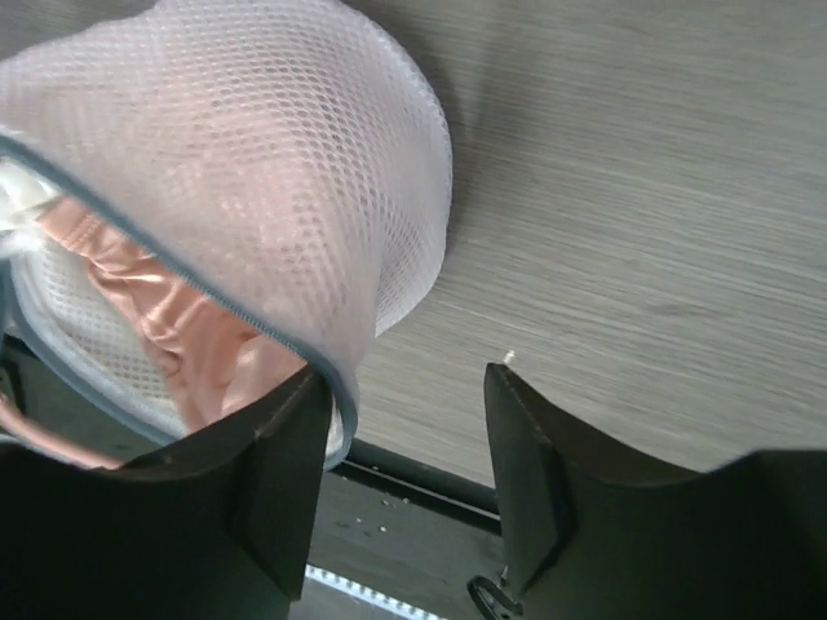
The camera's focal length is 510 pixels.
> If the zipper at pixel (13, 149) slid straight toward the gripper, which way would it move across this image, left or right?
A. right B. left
A
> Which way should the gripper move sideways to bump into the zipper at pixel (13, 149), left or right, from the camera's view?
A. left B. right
A
